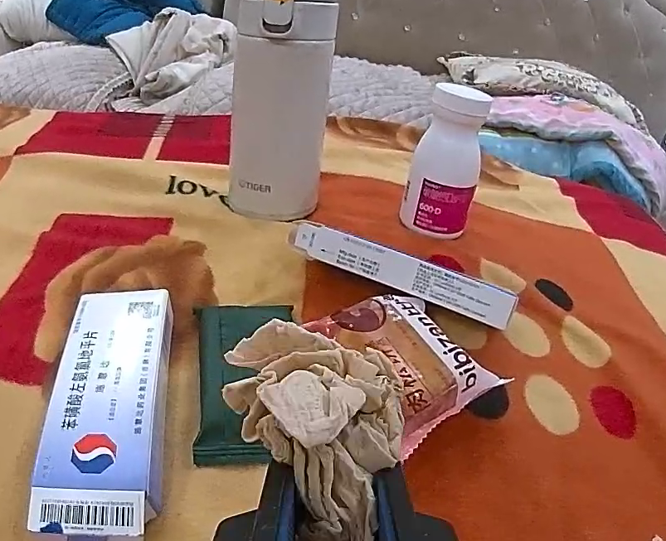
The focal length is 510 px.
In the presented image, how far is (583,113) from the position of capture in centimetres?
93.2

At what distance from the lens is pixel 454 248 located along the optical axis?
0.353 metres

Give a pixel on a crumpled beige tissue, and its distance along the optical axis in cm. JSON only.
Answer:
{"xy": [316, 411], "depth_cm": 10.7}

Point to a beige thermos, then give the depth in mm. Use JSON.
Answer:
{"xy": [279, 96], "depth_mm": 309}

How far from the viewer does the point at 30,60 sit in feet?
3.786

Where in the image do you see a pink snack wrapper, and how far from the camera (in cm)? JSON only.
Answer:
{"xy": [415, 353], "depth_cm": 21.8}

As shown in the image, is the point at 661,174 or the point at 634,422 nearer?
the point at 634,422

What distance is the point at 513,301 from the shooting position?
0.258 metres

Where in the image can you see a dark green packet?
(217,410)

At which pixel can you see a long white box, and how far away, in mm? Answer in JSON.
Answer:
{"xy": [407, 270], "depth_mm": 266}

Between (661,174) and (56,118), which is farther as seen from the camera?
(661,174)

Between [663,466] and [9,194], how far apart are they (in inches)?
18.93

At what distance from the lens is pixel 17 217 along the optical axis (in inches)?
12.69

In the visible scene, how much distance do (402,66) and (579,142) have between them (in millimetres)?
674

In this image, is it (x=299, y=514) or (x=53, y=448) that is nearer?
(x=299, y=514)

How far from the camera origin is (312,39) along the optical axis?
290 millimetres

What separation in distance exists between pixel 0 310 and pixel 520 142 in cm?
92.0

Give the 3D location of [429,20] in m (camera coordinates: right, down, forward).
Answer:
(0.277, -0.750, 1.371)

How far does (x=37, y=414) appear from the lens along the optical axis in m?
0.196

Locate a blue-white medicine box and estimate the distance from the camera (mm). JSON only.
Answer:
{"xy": [109, 411], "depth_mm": 183}

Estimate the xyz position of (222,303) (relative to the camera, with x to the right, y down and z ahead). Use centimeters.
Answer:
(-5.9, 1.7, 27.2)

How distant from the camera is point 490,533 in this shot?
0.177m

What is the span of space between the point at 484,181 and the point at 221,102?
72.8cm
